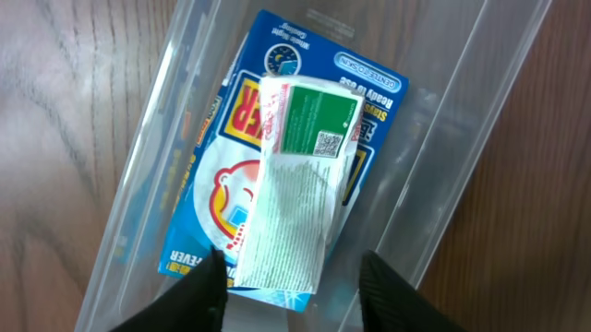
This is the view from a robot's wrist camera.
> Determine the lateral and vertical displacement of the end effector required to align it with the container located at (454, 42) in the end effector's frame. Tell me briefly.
11.8cm right and 6.2cm up.
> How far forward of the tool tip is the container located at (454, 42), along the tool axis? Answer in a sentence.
That'd be 16.6cm.
